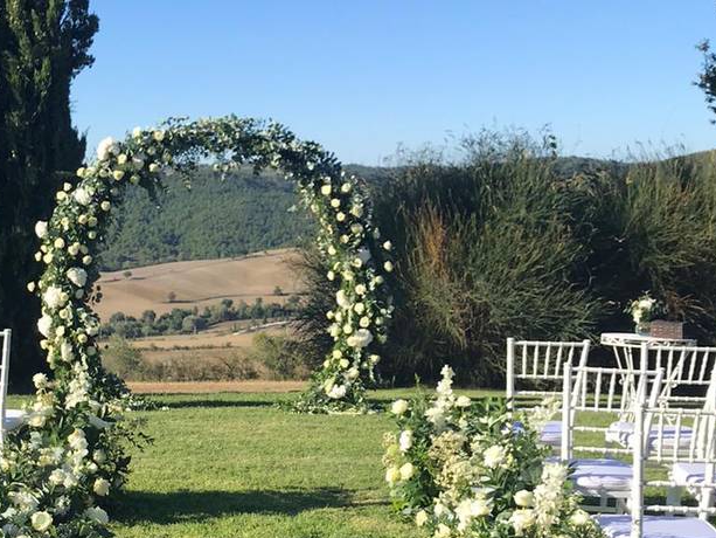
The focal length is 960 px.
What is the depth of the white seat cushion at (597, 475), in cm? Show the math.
Edges: (571, 475), (632, 477)
Physical size ~ 28.0 cm
Apparent size = sqrt((632 - 571)**2 + (477 - 475)**2) = 61 px
Depth = focal length * physical size / apparent size = 960 * 28.0 / 61 = 440.7 cm
